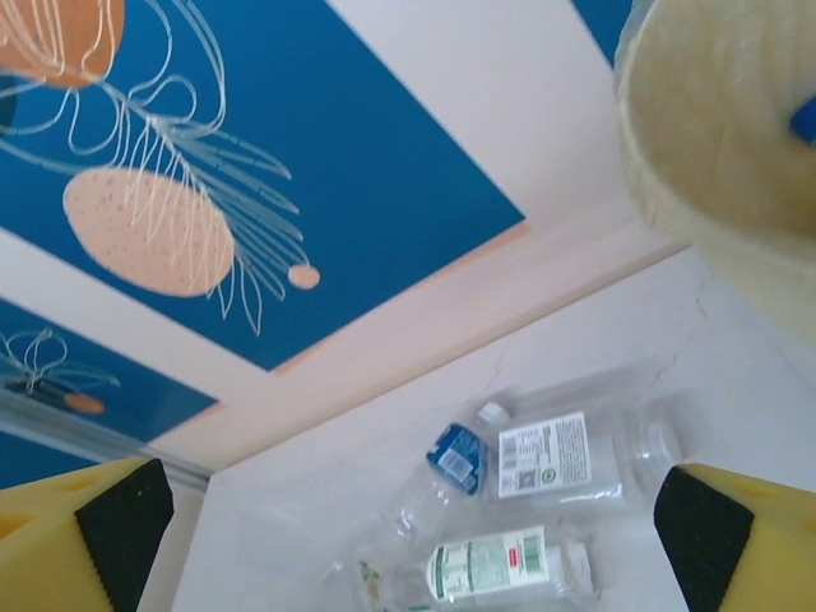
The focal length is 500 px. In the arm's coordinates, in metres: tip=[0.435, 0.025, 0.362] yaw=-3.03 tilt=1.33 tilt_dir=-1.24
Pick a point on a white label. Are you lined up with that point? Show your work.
White label: pixel (542, 455)
Spot straight below the gripper: below the image
Offset right in the image ≈ -0.115 m
Offset up in the image ≈ 0.166 m
Image right, in the arm's axes = (cos(yaw), sin(yaw)) = (cos(-3.03), sin(-3.03)) = (-0.994, -0.111)
Image up, in the arm's axes = (-sin(yaw), cos(yaw)) = (0.111, -0.994)
Move = offset right * image right + offset up * image up = -0.115 * (-0.994, -0.111) + 0.166 * (0.111, -0.994) = (0.133, -0.152) m
New position = tip + move = (0.435, 0.025) + (0.133, -0.152) = (0.568, -0.127) m
Distance to move = sqrt(0.133^2 + (-0.152)^2) = 0.202 m
Lined up (within 0.02 m)? 0.202 >= 0.02, so no
